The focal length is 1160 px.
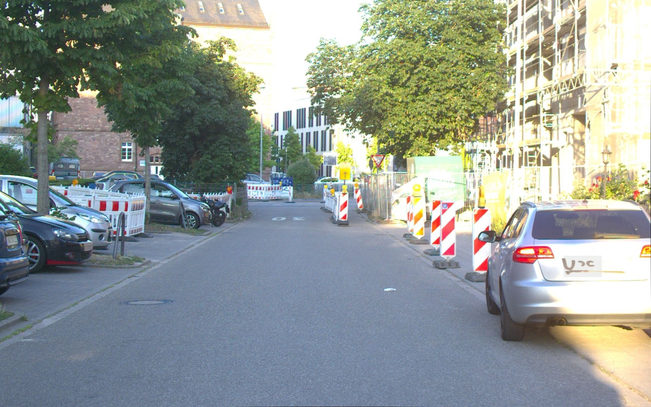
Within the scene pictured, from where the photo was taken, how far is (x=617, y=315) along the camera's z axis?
10704 millimetres

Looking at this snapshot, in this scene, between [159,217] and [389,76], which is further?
[389,76]

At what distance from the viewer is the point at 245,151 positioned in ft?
163

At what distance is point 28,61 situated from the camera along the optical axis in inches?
798

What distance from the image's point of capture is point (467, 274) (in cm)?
2137

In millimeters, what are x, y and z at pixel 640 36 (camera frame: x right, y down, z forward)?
(9210, -4706, 33758)

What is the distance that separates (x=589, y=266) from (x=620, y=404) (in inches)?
101

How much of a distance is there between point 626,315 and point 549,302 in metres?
0.70

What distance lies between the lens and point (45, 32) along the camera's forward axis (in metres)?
21.7

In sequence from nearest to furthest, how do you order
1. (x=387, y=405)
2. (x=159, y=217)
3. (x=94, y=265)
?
1. (x=387, y=405)
2. (x=94, y=265)
3. (x=159, y=217)

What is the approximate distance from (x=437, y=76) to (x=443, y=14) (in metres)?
4.19

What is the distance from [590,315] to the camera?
11.2 meters

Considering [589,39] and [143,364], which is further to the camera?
[589,39]

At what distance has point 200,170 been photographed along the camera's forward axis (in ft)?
169

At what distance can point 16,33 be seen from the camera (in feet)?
64.0

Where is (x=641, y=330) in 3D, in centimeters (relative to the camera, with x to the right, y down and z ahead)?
(295, 121, 1077)

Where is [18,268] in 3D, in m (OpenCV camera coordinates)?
(-3.64, 0.81, 13.85)

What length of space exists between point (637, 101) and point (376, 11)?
18.4 meters

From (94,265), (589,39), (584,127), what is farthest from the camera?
(584,127)

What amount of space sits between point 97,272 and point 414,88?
30.4 m

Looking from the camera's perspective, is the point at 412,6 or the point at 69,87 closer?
the point at 69,87

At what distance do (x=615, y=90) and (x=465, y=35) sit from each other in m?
15.0

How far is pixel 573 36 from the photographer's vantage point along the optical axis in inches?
1702
